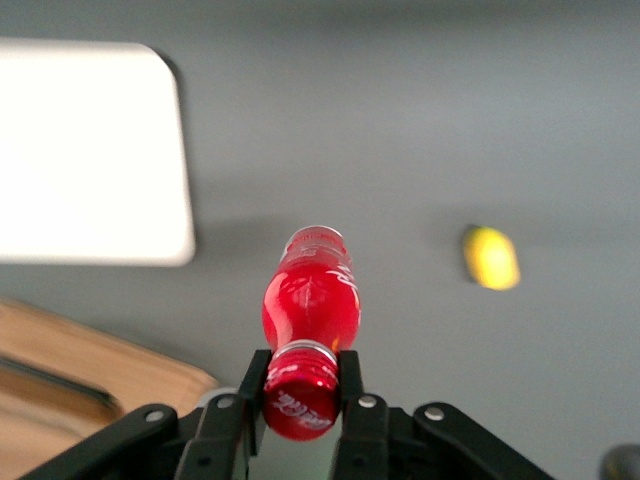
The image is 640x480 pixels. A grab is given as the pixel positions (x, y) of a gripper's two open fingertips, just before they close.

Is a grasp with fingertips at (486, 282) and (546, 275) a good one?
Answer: No

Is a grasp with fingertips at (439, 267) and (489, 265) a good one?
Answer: No

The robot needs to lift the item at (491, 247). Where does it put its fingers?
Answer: [[475, 285], [502, 228]]

